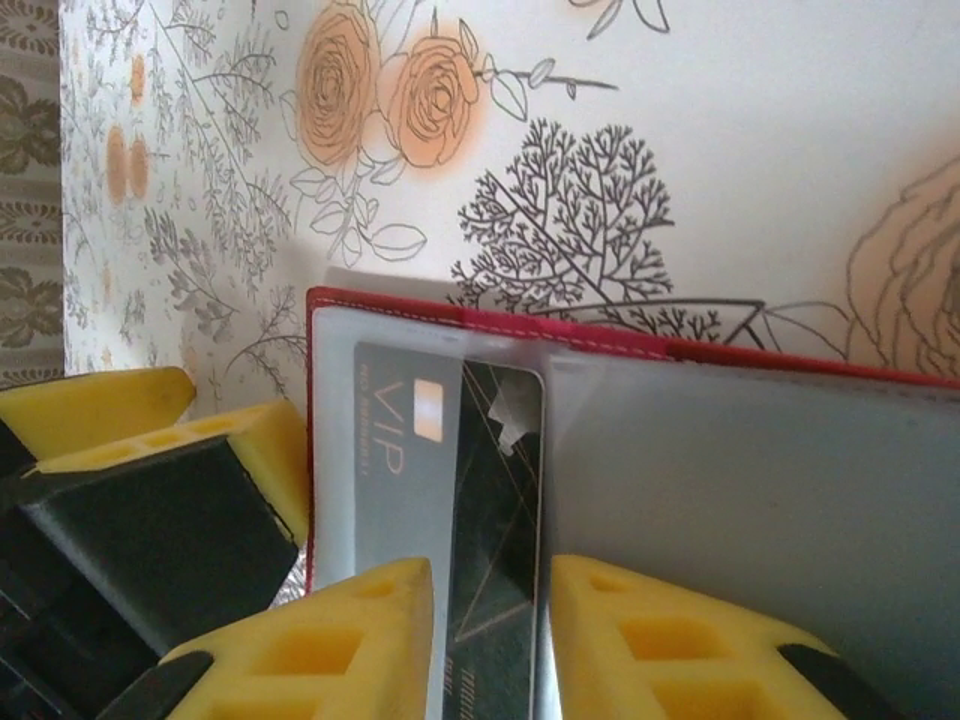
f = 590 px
- fingertips to the black VIP card at (447,426), forward component along the gripper's axis only? Reply in plain English.
- 31 mm in the pointing direction.
- vertical offset, wrist-cam image, gripper line to the black VIP card at (447,426)
Reply in plain English.
- I'd say 10 mm up.
